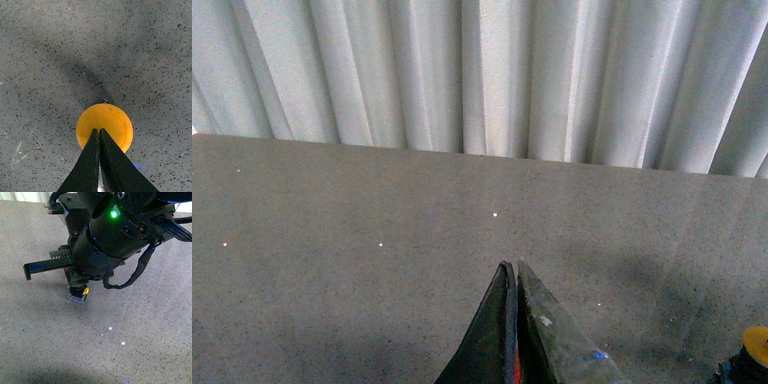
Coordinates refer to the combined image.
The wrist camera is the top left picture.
[request] What's the distance to the yellow button @ 109,117 from the camera position?
[reply] Approximately 10.2 cm.
[request] depth check: the point at 176,25 vs the point at 114,147, which is farther
[reply] The point at 176,25.
[request] What's the camera depth reading for the point at 87,105?
[reply] Approximately 16.1 cm.
[request] Camera-to-point at 38,136 range?
[reply] Approximately 16.5 cm.
[request] distance from the point at 22,98 to the yellow button @ 109,117?
[reply] Approximately 11.1 cm.
